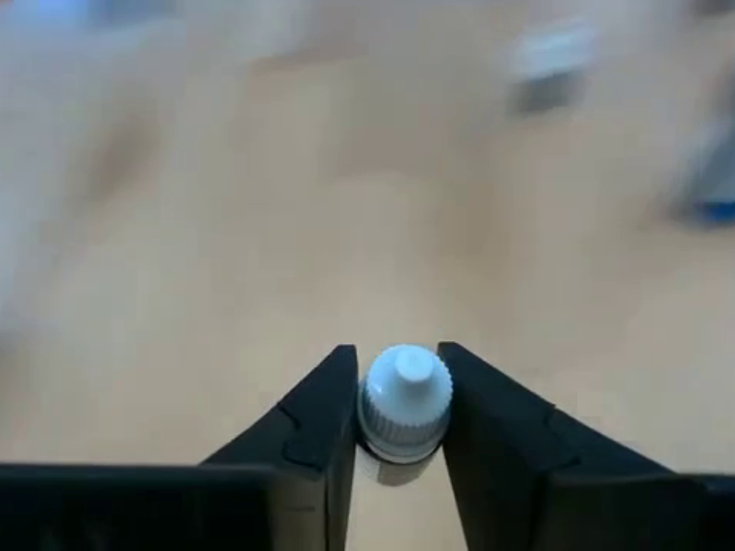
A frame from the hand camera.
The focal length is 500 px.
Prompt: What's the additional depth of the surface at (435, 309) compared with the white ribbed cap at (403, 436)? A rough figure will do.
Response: Around 17 centimeters.

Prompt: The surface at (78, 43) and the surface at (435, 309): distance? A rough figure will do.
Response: Around 41 centimeters.

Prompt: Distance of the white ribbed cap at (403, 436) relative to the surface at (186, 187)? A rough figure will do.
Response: Around 28 centimeters.

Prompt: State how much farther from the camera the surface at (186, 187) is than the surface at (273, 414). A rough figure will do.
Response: Around 25 centimeters.

